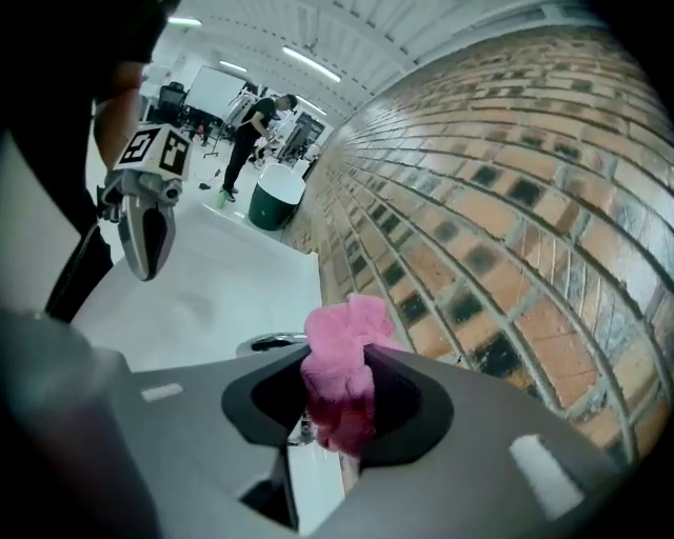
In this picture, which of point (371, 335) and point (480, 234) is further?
point (480, 234)

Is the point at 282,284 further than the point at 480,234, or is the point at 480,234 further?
the point at 282,284

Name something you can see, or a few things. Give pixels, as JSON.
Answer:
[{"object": "faucet", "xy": [266, 344]}, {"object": "cloth", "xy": [343, 353]}]

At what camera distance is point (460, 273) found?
0.182 meters

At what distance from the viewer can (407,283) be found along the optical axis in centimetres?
25.1

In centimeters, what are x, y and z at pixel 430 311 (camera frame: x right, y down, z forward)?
(12.6, 6.1, 19.9)

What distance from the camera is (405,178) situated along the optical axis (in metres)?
0.360

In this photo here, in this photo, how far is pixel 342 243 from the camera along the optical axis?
508mm

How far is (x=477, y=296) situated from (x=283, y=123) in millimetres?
5270

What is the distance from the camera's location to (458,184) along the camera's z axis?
225mm

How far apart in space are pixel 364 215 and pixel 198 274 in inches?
20.00

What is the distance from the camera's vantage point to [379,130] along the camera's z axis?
0.701 m

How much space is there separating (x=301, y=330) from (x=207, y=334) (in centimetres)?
25.1

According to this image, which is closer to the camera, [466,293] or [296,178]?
[466,293]

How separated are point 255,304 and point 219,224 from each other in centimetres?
30.3

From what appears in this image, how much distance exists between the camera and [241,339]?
1.153 feet

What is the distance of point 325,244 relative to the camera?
2.060ft

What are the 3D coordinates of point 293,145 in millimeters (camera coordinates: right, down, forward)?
(-1082, -2858, 3171)
